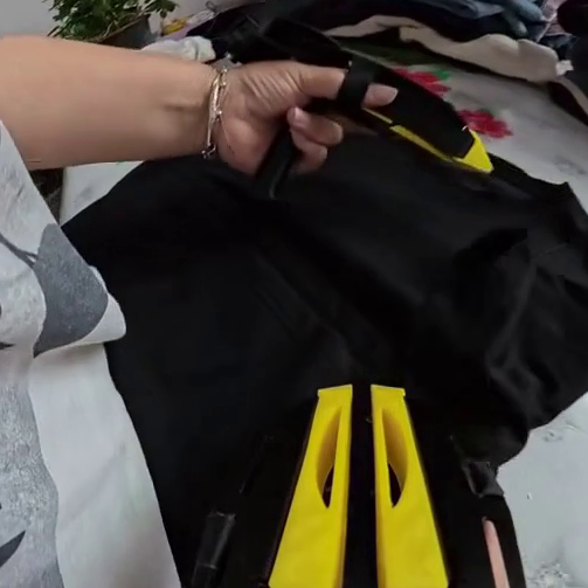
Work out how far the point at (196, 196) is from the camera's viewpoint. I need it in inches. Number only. 14.9
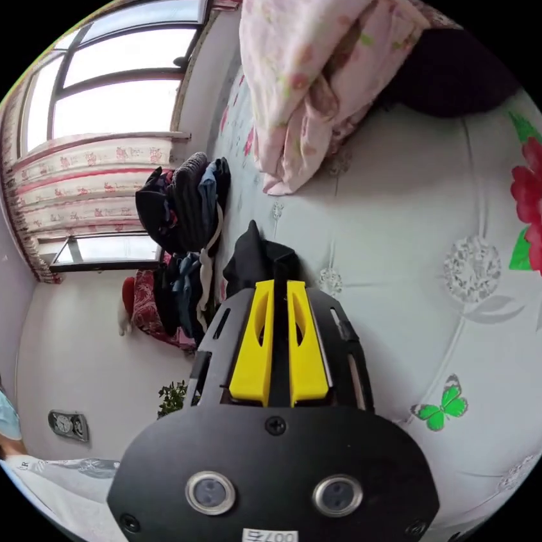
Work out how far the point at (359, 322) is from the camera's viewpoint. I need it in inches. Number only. 5.0
